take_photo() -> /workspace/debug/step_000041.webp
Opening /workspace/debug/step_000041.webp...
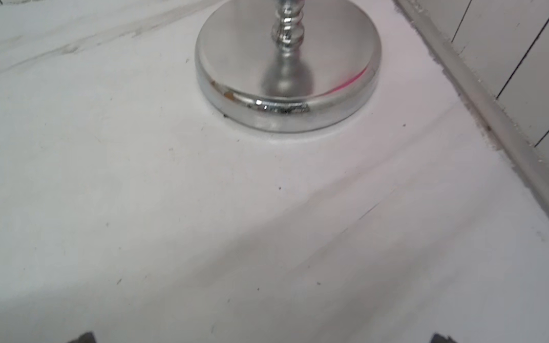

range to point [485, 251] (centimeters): 20
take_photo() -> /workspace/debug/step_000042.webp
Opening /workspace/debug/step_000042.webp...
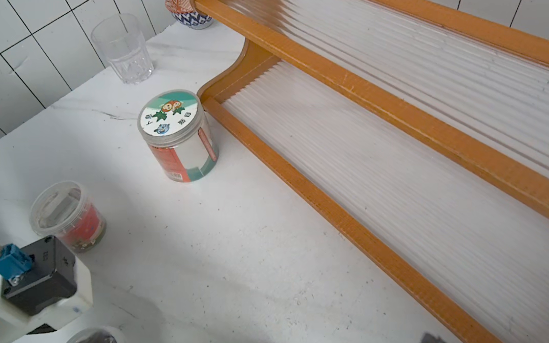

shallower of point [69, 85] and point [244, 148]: point [244, 148]
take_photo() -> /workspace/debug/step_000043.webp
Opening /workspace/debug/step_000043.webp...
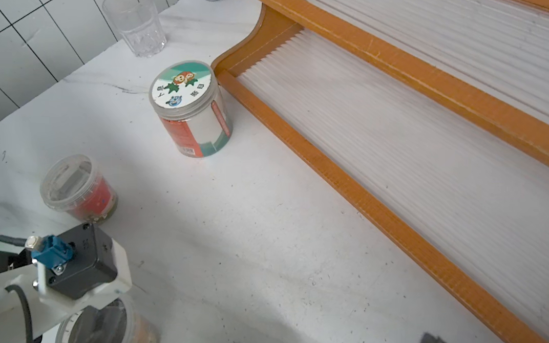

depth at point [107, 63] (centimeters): 62
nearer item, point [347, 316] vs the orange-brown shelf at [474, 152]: point [347, 316]
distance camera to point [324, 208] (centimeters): 39
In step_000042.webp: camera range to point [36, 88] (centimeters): 65
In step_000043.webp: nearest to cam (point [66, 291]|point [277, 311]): point [66, 291]
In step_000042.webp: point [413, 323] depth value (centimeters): 34
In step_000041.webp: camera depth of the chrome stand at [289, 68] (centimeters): 25
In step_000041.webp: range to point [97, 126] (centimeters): 25
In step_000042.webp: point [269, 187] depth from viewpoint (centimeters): 45
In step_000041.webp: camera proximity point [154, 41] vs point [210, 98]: point [210, 98]
